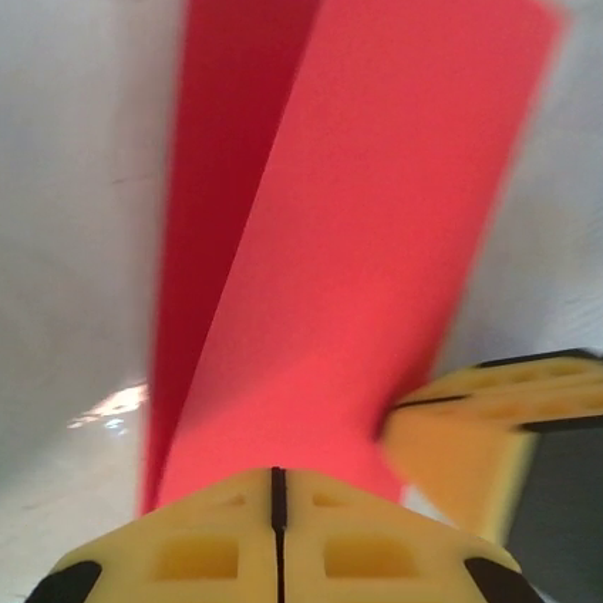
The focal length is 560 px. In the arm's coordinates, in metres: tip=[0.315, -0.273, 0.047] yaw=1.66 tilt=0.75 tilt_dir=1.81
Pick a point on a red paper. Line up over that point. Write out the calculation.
Red paper: pixel (383, 239)
Where the gripper would land: (183, 427)
Offset right in the image ≈ 0.057 m
Offset up in the image ≈ 0.029 m
Image right, in the arm's axes = (cos(yaw), sin(yaw)) = (cos(1.66), sin(1.66)) = (-0.089, 0.996)
Image up, in the arm's axes = (-sin(yaw), cos(yaw)) = (-0.996, -0.089)
Move = offset right * image right + offset up * image up = 0.057 * (-0.089, 0.996) + 0.029 * (-0.996, -0.089) = (-0.034, 0.054) m
New position = tip + move = (0.315, -0.273) + (-0.034, 0.054) = (0.281, -0.219) m
Distance to move = sqrt((-0.034)^2 + 0.054^2) = 0.064 m
Lined up before the move (within 0.02 m)? 0.064 >= 0.02, so no
